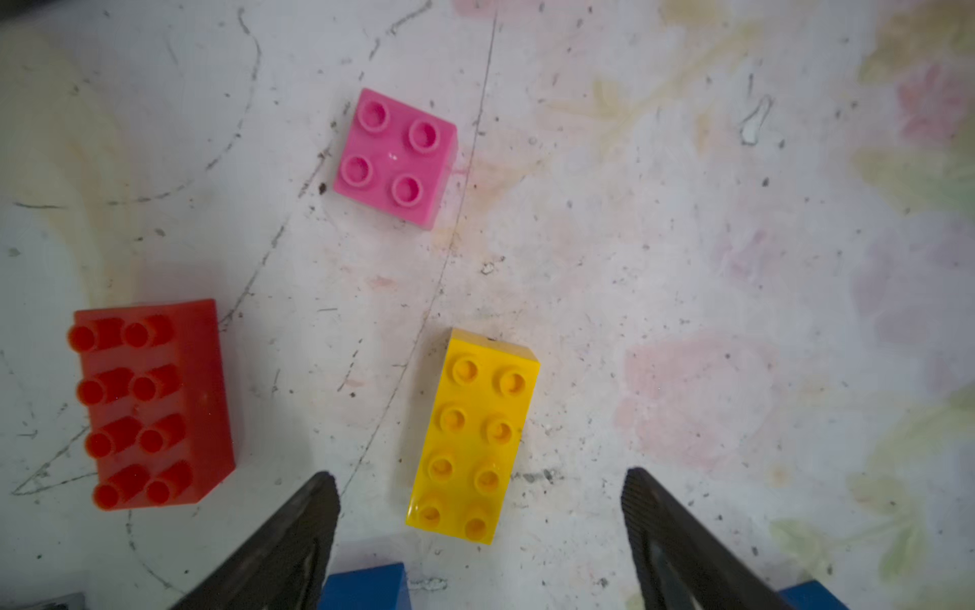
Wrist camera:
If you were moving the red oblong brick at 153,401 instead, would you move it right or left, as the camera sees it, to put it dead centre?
Right
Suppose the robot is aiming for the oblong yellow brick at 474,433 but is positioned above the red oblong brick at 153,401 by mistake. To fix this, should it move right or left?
Right
